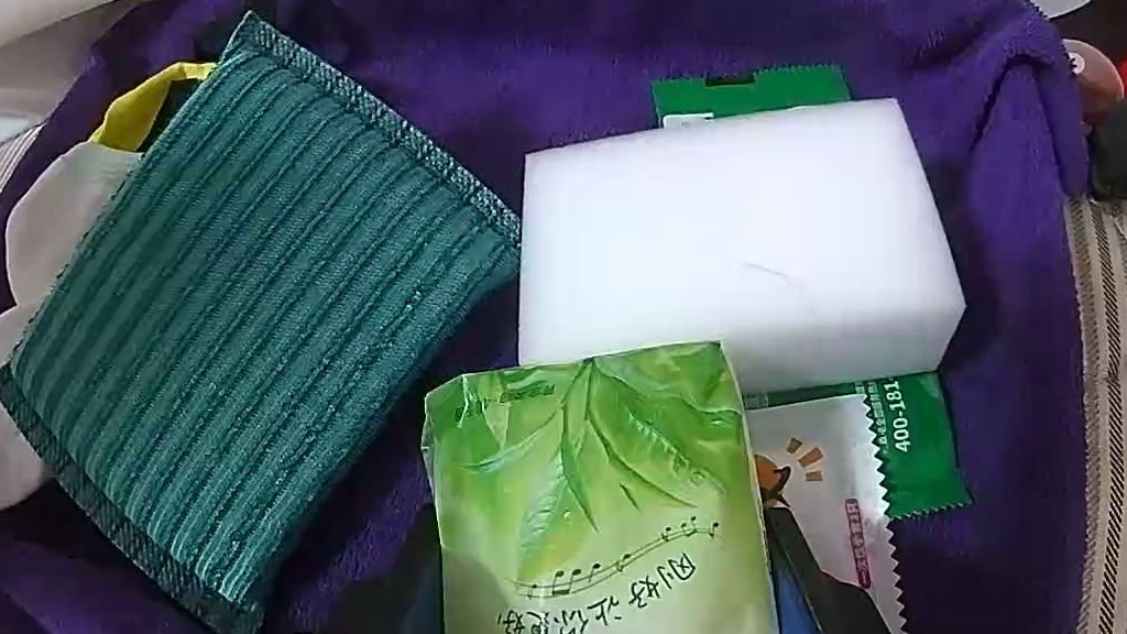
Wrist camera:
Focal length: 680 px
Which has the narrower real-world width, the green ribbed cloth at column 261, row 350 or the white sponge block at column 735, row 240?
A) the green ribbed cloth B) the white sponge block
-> B
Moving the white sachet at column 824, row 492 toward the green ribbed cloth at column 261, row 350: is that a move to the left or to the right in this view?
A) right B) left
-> B
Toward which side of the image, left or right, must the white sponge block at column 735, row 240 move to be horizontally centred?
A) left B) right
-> A
